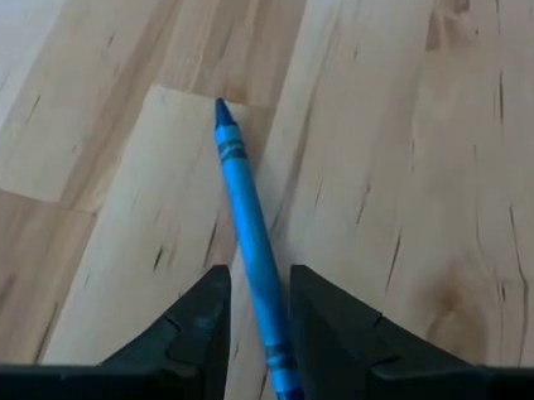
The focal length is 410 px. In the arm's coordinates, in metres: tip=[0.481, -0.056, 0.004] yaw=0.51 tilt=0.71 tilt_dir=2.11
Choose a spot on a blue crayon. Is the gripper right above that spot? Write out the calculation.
Blue crayon: at (246, 237)
Spot straight below the gripper: (263, 289)
Error right in the image ~ -0.004 m
Error up in the image ~ 0.015 m
Image right, in the arm's axes = (cos(yaw), sin(yaw)) = (cos(0.51), sin(0.51)) = (0.873, 0.488)
Image up, in the arm's axes = (-sin(yaw), cos(yaw)) = (-0.488, 0.873)
Move = error right * image right + error up * image up = -0.004 * (0.873, 0.488) + 0.015 * (-0.488, 0.873) = (-0.011, 0.011) m
Target = tip + move = (0.481, -0.056) + (-0.011, 0.011) = (0.470, -0.045) m
Length of the move = sqrt((-0.011)**2 + 0.011**2) = 0.016 m
Lined up (within 0.02 m)? 0.016 < 0.02, so yes
